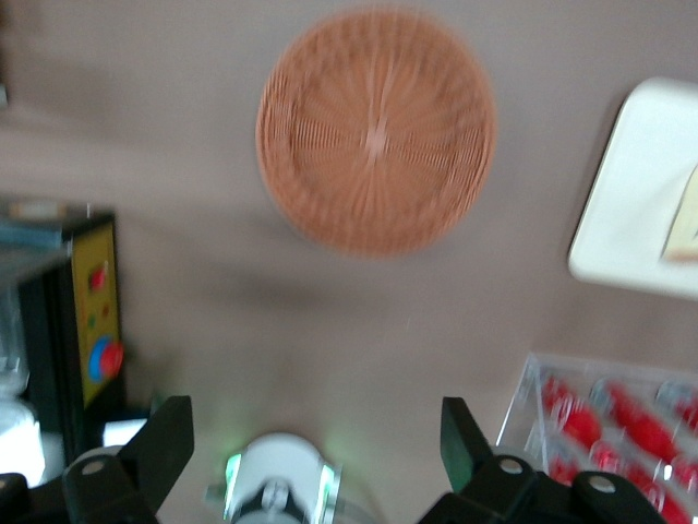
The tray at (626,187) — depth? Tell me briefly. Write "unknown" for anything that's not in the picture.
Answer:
About 587 mm from the camera.
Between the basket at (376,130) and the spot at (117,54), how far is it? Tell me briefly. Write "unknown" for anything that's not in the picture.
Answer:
Just about 341 mm.
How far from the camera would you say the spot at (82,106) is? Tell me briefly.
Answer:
Close to 548 mm.
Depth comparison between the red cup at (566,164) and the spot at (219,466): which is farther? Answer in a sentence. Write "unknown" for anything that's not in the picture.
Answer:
unknown
